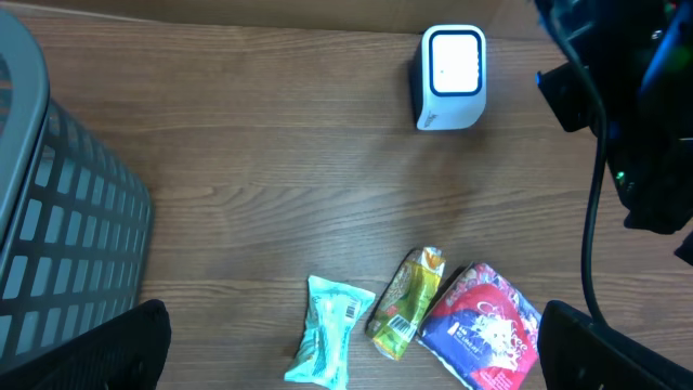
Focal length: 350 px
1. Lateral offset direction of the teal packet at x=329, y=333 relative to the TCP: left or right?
left
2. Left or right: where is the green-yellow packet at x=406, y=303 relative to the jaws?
right
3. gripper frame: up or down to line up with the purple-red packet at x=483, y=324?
down
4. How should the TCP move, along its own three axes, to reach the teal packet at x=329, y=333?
left by 2.3 cm, down by 25.6 cm, forward by 23.1 cm
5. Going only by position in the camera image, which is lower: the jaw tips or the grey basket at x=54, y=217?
the jaw tips
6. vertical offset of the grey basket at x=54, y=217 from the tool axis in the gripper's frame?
down by 5.1 cm
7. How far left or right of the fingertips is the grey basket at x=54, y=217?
left by 21.0 cm
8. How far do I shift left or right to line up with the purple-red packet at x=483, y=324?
right by 15.6 cm
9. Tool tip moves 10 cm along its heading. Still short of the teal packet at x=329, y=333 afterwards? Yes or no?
yes
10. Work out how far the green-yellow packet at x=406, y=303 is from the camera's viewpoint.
41.8 cm
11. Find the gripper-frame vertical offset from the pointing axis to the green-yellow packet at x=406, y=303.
down by 22.7 cm
